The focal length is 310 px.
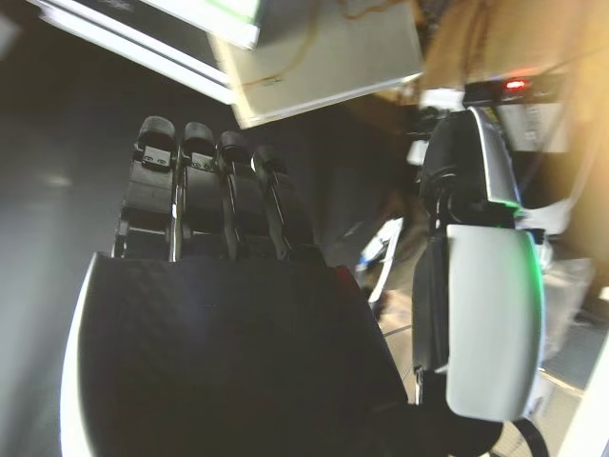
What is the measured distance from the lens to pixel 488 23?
48.4 centimetres

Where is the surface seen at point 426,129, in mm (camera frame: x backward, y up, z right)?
(-627, 244, 254)

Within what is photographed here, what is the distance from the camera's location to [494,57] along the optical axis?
1.640 feet

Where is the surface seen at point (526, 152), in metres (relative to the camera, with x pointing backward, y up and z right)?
(-0.579, 0.185, 0.437)

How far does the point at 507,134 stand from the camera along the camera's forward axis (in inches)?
21.78

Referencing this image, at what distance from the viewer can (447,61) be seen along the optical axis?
0.527 m

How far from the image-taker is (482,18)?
48.3 cm

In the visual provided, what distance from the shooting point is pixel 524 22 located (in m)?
0.483

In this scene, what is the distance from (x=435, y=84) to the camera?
1.835 ft

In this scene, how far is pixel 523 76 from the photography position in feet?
1.622

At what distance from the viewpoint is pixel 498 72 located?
1.652 ft

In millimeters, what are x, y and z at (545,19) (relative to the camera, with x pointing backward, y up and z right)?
(-479, 386, 408)
